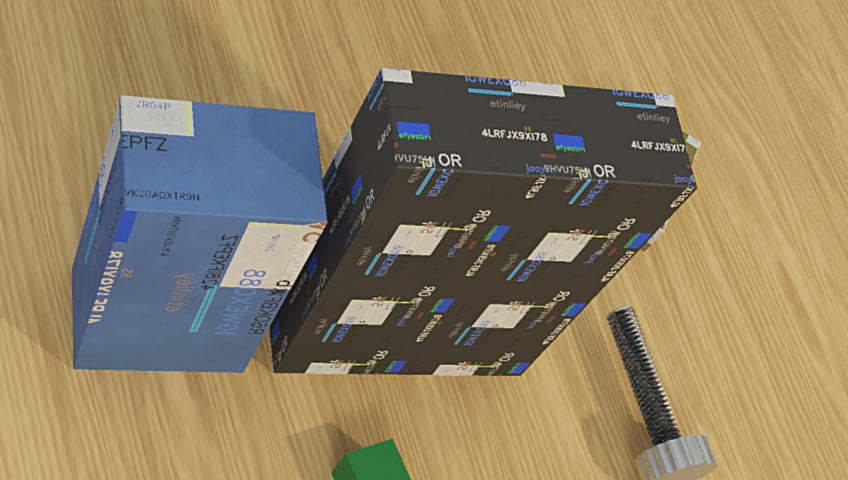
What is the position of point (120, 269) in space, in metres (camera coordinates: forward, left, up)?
(0.714, 0.153, -0.015)

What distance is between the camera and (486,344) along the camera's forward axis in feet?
2.812

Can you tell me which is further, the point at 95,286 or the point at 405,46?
the point at 405,46

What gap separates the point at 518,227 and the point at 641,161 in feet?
0.233

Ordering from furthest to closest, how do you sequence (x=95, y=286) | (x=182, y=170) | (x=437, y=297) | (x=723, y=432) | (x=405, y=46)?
(x=405, y=46)
(x=723, y=432)
(x=437, y=297)
(x=95, y=286)
(x=182, y=170)

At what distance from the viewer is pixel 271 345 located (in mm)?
858

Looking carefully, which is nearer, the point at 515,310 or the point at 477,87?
the point at 477,87

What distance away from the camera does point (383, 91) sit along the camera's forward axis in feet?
2.250

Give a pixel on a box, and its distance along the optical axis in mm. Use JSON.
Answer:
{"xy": [476, 223], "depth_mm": 722}

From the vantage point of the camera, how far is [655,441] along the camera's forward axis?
893 millimetres

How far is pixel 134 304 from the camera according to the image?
2.457 feet

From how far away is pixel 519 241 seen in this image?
74.6 centimetres

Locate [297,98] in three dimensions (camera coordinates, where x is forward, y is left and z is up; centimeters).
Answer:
(96.0, 8.6, 9.6)

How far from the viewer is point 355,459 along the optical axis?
2.648 feet

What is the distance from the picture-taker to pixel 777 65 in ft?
3.739

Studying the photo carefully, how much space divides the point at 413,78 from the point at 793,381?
42.9cm

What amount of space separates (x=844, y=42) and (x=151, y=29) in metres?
0.582
